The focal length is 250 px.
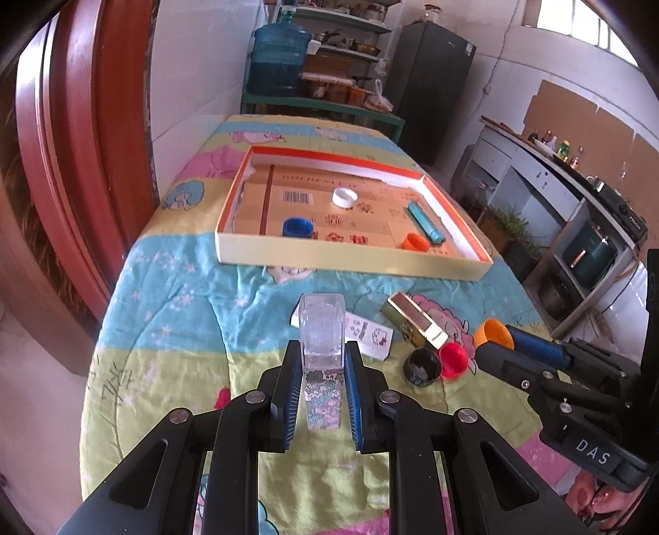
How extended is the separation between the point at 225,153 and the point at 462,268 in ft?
1.32

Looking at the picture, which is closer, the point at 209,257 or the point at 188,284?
the point at 188,284

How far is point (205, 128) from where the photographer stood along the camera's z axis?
41.7 centimetres

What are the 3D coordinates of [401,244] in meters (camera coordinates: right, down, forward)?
(0.090, -0.044, 0.287)

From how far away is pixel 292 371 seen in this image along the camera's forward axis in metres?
0.10

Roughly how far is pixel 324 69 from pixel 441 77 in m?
1.38

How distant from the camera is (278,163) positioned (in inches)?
14.21

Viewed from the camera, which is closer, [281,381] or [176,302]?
[281,381]

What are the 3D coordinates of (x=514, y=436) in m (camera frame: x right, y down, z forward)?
(0.168, 0.137, 0.146)

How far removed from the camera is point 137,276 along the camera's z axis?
182 mm

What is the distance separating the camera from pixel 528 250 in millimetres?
1031

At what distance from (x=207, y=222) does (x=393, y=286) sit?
20.2cm

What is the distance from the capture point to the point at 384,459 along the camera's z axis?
131 mm

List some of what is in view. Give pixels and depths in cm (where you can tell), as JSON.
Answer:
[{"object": "blue water jug", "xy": [280, 62]}, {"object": "dark fridge", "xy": [433, 82], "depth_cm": 155.6}]

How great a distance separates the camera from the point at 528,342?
4.98 inches

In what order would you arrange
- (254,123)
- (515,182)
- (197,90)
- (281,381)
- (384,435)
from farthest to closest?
(515,182), (254,123), (197,90), (281,381), (384,435)

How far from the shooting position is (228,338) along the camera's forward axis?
0.17 metres

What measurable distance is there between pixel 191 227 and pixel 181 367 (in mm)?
154
